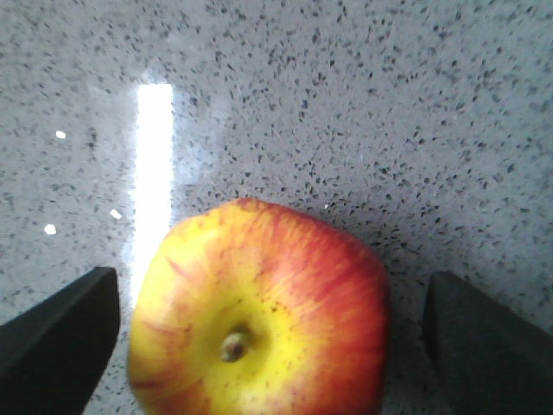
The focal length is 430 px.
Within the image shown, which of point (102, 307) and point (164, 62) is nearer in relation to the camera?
point (102, 307)

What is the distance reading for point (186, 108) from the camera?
0.568ft

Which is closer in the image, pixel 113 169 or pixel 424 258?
pixel 424 258

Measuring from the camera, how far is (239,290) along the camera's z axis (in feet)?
0.321

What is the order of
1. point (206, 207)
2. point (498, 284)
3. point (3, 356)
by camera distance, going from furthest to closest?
point (206, 207), point (498, 284), point (3, 356)

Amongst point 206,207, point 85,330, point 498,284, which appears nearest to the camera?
point 85,330

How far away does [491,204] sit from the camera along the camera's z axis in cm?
14.9

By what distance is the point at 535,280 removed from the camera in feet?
0.474

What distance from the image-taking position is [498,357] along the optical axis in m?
0.077

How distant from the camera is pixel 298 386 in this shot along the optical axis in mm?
93

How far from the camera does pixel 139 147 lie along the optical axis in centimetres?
17.6

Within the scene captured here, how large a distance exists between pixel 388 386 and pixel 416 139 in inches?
3.45

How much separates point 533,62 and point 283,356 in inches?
5.20

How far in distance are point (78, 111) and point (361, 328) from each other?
0.150m

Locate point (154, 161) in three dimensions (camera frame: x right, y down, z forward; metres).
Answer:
(-0.049, -0.013, 0.174)

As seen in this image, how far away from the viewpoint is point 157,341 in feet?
0.324

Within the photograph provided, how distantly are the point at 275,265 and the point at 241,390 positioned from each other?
2.9 centimetres

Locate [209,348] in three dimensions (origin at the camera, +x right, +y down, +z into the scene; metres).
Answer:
(-0.015, 0.036, 0.098)

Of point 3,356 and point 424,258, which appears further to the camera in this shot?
point 424,258

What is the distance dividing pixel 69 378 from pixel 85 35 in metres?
0.148

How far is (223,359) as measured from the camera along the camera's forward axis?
9.7 cm

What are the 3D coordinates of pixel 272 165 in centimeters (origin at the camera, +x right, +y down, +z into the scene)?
(-0.1, -1.1, 16.4)

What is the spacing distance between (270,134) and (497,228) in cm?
8.7
